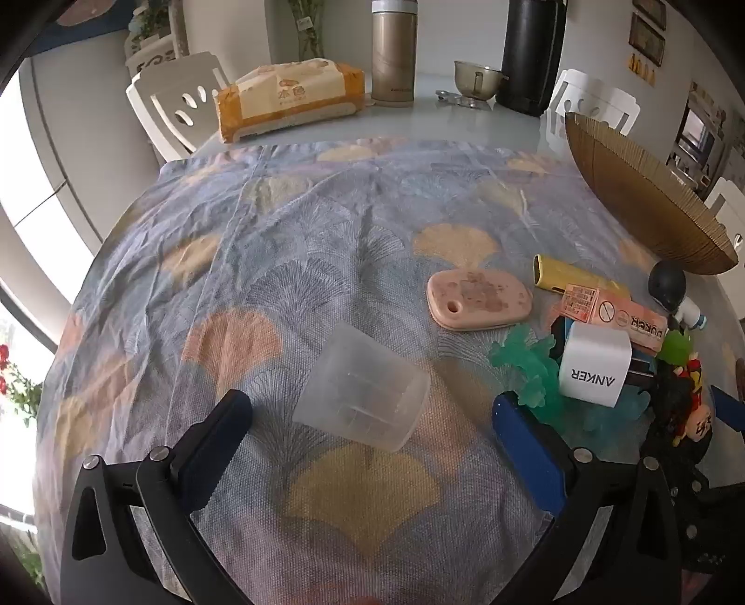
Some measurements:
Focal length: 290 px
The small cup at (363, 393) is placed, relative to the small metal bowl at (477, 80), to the left in this shot.
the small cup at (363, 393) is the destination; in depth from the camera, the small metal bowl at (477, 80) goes closer
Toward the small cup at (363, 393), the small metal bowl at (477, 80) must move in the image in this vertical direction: down.
